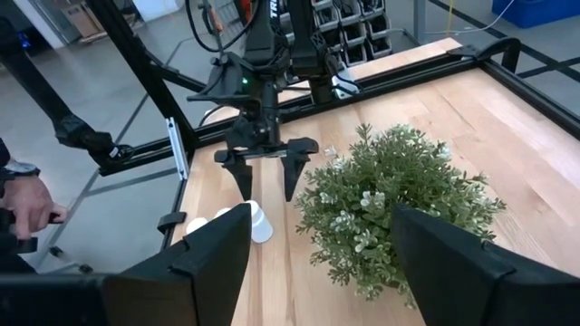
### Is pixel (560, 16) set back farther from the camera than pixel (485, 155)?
yes

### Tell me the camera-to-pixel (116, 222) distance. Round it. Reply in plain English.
Pixel (116, 222) sits about 200 centimeters away.

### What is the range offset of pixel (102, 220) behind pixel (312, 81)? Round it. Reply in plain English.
By about 137 centimeters.

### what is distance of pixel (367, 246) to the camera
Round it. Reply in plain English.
About 26 centimeters from the camera.

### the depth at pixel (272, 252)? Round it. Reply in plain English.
The camera is 48 centimeters from pixel (272, 252).

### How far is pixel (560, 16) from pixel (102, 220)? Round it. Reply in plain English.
393 centimeters or so.

